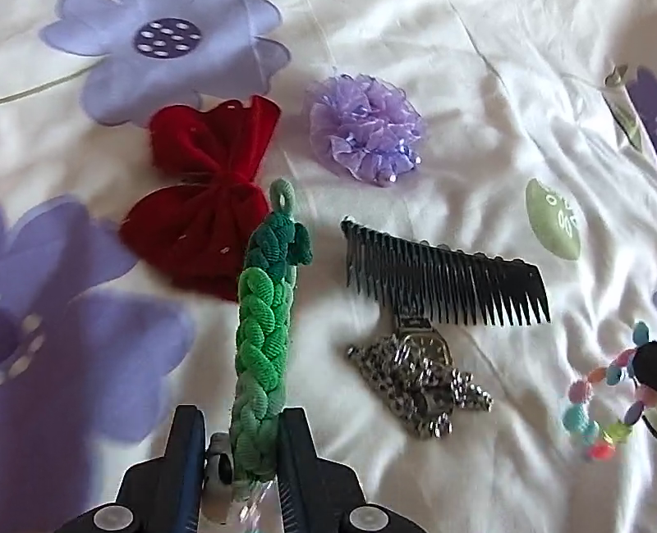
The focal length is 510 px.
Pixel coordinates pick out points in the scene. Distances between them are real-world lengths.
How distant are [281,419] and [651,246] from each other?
0.46 m

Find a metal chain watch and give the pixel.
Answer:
[416, 375]

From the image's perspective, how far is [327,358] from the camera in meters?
0.22

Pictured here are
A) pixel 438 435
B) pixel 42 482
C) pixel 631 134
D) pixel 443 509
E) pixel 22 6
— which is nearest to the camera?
pixel 42 482

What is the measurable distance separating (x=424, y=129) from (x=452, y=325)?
0.15m

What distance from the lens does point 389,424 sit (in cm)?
21.4

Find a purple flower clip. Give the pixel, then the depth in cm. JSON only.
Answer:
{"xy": [363, 129], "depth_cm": 28.1}

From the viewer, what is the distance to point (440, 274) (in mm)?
273

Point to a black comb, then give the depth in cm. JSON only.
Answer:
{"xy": [450, 280], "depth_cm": 27.4}

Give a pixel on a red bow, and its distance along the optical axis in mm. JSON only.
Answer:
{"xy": [209, 207], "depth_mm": 232}

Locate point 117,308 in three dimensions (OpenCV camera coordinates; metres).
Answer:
(-0.083, 0.016, 0.189)

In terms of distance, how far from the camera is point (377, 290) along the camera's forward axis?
0.827 ft

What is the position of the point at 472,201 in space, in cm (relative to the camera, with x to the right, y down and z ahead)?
(9.4, -4.2, 31.7)

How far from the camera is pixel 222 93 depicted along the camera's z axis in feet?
0.97

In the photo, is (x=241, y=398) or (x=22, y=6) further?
(x=22, y=6)

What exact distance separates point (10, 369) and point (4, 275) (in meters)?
0.04

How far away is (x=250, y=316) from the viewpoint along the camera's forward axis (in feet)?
0.41

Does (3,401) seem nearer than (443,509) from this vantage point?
Yes

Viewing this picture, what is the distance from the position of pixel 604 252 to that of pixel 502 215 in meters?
0.12

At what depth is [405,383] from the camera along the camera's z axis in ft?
0.75

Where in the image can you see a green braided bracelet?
[265,321]

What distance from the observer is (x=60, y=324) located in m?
0.18
